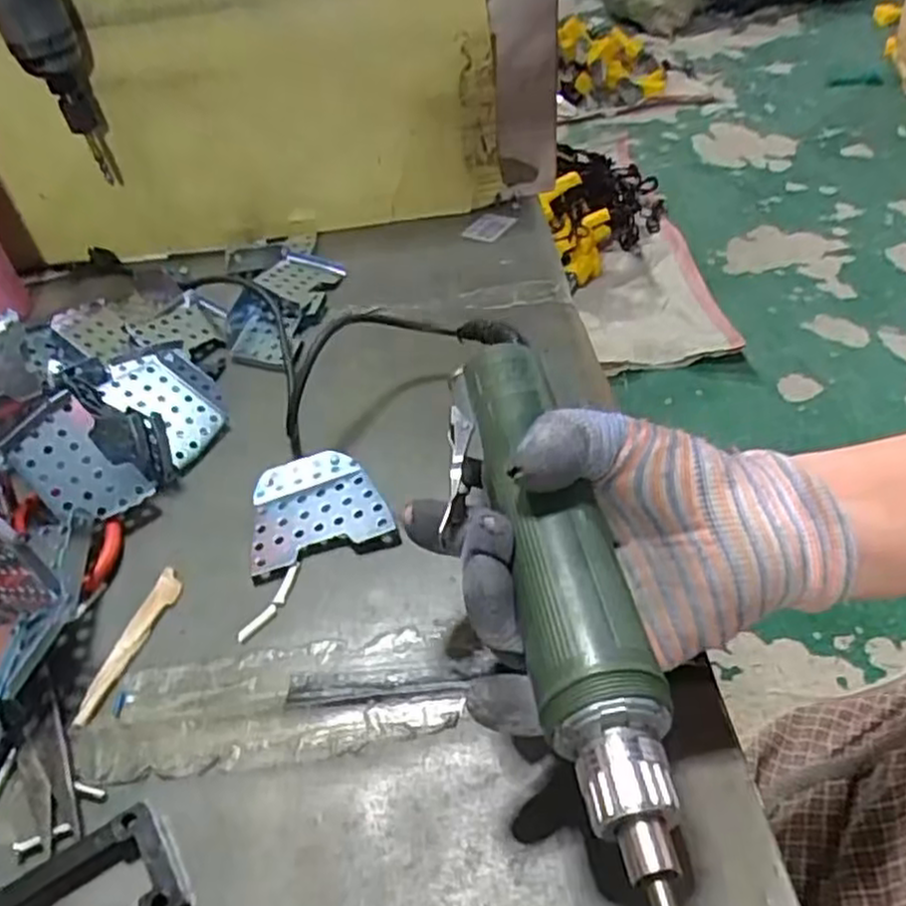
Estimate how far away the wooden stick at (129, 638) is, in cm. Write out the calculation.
Opposite edges: (178, 573), (75, 729)
True size ≈ 8.4 cm
Size in pixels = √((178 − 75)² + (729 − 573)²) = 187 px
Focal length ≈ 750 px
Distance = focal length × true size / size in pixels = 750 × 8.4 / 187 = 33.7 cm
